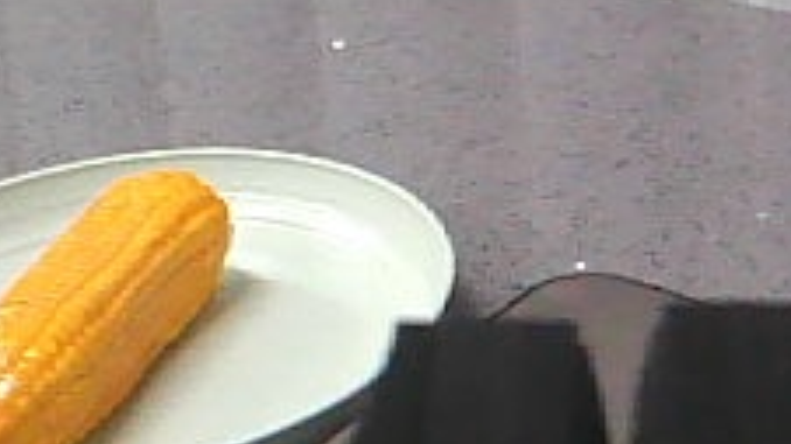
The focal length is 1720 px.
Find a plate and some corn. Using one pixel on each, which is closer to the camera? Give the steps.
Plate: pixel (344, 256), depth ≈ 57.4 cm
Corn: pixel (71, 340), depth ≈ 47.9 cm
Compare the depths: 47.9 < 57.4
Closer: corn
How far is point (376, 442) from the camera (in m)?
0.093
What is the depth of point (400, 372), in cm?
10.0
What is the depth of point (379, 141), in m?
0.689
